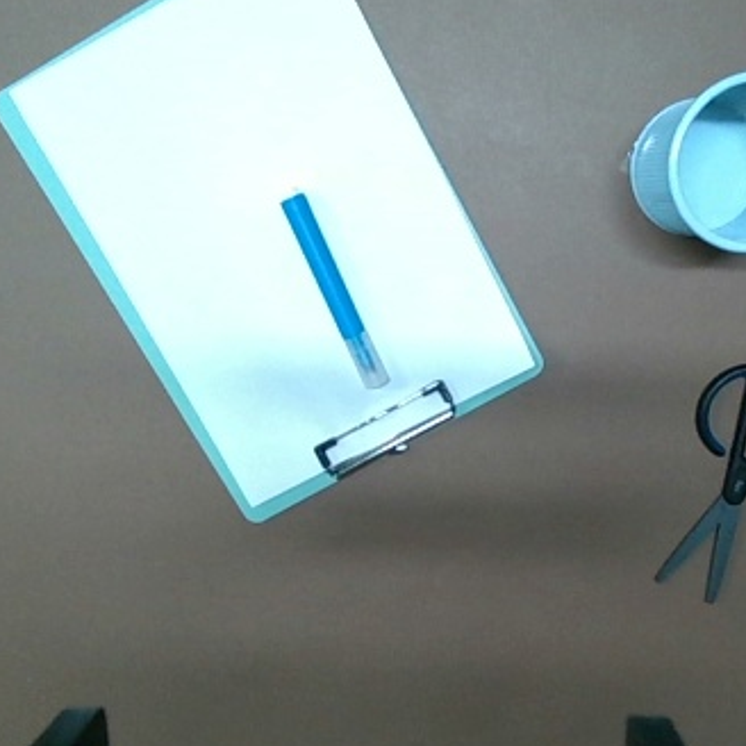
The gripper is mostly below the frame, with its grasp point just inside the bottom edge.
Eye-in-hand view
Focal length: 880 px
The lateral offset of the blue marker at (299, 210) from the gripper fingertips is 6.6 centimeters left.
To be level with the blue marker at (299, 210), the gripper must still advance 38.5 centimeters.
